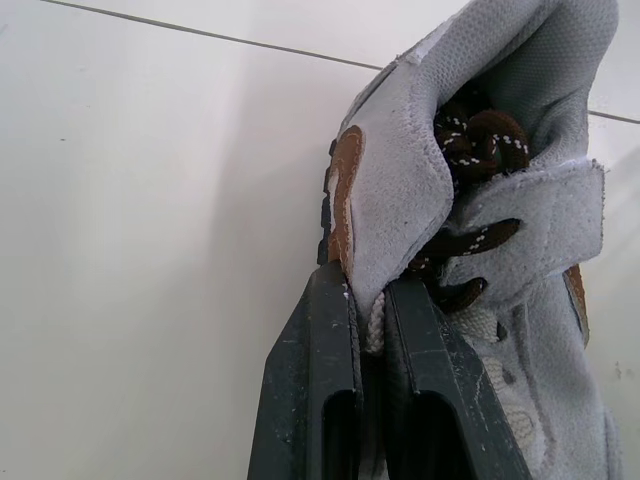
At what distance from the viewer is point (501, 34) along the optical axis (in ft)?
0.261

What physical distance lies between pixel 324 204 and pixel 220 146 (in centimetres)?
3.9

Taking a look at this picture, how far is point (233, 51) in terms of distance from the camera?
0.480ft

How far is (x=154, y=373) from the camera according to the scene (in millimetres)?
96

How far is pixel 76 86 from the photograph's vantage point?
123 mm

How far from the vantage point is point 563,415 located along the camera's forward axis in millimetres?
86

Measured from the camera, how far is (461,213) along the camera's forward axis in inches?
3.13

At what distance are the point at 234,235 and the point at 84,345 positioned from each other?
0.155ft

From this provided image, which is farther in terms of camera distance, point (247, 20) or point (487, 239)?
point (247, 20)

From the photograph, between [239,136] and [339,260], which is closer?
[339,260]

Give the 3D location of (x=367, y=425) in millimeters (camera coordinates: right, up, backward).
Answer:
(8, -34, -71)

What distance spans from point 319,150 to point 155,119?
54 mm

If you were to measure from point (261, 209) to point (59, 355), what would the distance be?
6.5 centimetres

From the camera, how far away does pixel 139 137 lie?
0.401ft

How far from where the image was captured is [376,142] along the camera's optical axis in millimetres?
82

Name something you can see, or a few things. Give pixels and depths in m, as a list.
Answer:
- shoe [480, 191]: 0.078 m

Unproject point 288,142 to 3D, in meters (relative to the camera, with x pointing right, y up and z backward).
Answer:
(-0.011, 0.033, -0.135)

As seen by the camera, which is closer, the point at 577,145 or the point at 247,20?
the point at 577,145
